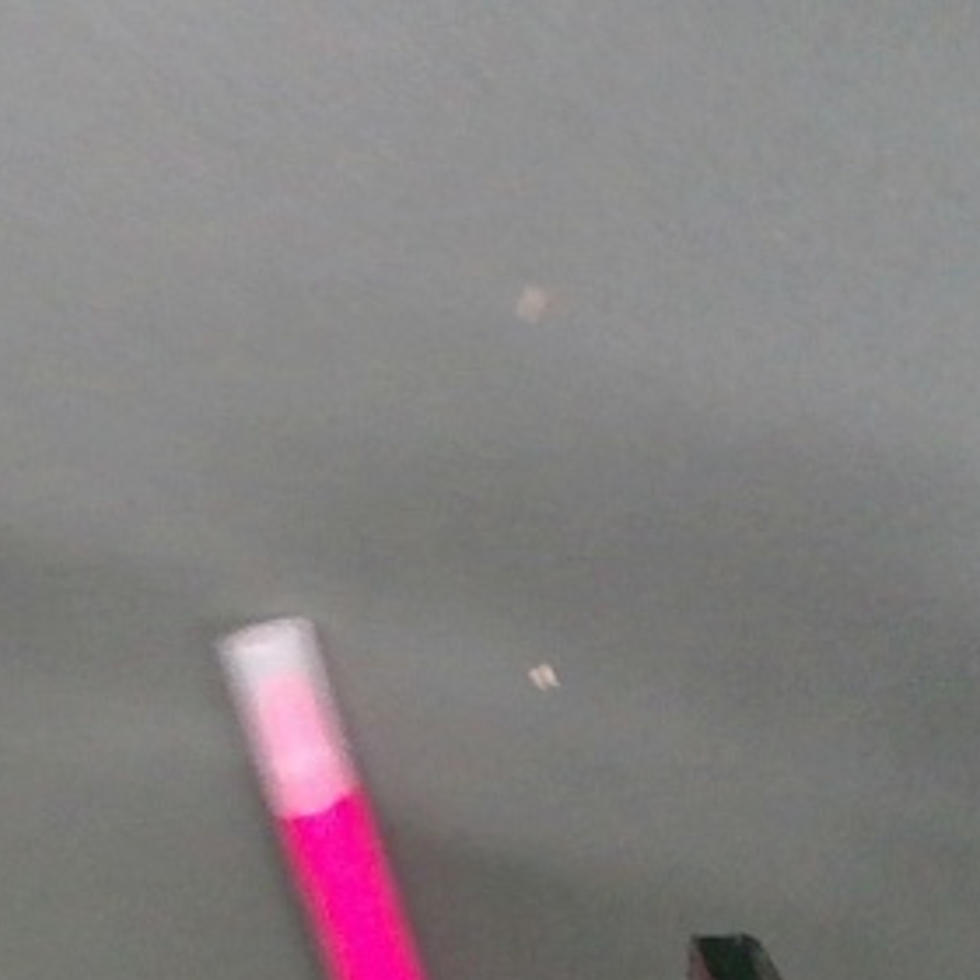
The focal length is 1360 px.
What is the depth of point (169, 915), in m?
0.284
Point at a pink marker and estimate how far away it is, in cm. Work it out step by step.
Location: (274, 666)
Endpoints: (314, 930), (397, 903)
Span in pixels = sqrt((397 - 314)**2 + (930 - 903)**2) = 87 px
Physical span ~ 1.8 cm
Depth = focal length * physical span / span in pixels = 1360 * 1.8 / 87 = 28.1 cm
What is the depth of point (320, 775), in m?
0.265
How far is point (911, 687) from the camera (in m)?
0.262
